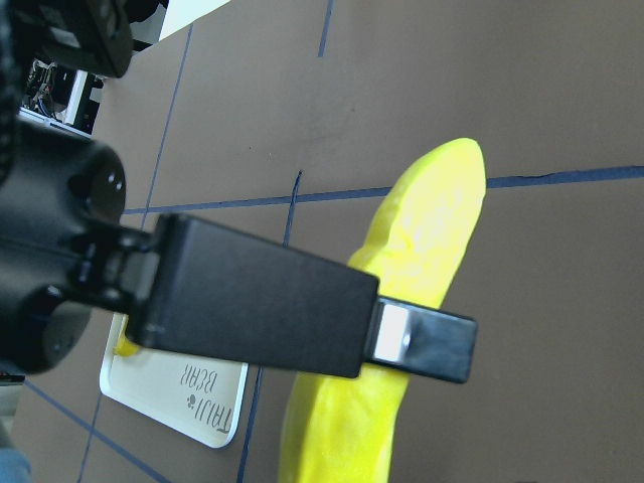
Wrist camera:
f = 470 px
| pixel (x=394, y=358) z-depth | 136 mm |
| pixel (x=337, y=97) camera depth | 599 mm |
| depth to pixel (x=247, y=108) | 734 mm |
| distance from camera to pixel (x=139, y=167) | 947 mm |
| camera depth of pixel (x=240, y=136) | 728 mm |
